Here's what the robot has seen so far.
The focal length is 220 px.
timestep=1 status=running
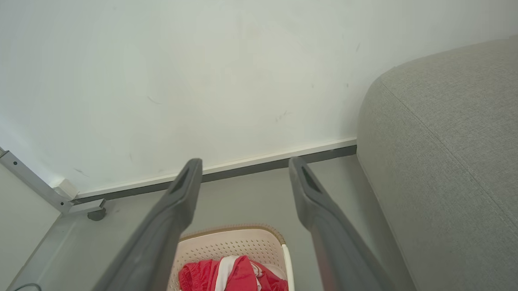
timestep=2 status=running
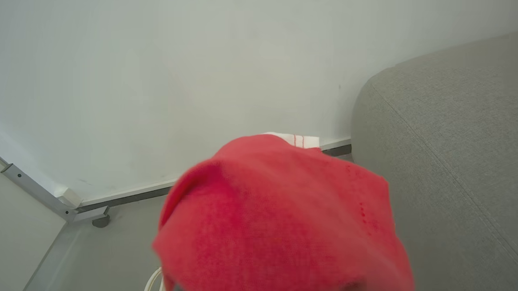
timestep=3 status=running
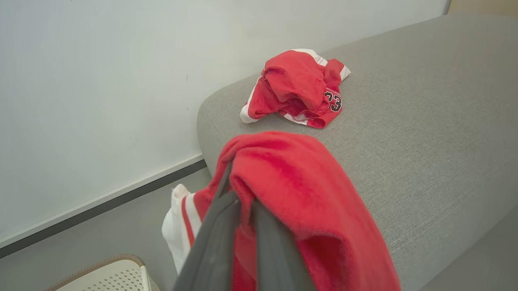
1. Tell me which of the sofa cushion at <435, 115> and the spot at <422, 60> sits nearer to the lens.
The sofa cushion at <435, 115>
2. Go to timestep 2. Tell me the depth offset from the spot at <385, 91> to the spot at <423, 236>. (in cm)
-15.3 cm
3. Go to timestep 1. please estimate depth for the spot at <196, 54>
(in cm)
60.6 cm
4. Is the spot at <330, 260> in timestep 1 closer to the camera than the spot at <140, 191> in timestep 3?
Yes
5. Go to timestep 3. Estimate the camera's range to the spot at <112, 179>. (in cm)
71.9 cm
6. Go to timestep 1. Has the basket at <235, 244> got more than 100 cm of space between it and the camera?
No
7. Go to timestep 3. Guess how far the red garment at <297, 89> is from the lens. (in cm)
32.1 cm
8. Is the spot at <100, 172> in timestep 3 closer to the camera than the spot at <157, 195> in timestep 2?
Yes
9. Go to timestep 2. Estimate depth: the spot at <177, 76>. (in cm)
63.9 cm
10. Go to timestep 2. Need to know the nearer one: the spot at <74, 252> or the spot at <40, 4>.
The spot at <40, 4>
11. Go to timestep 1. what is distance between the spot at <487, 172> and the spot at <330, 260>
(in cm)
29.8 cm
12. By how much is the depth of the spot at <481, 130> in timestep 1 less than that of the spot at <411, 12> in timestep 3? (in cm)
63.6 cm
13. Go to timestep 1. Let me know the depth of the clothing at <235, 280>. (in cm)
48.2 cm
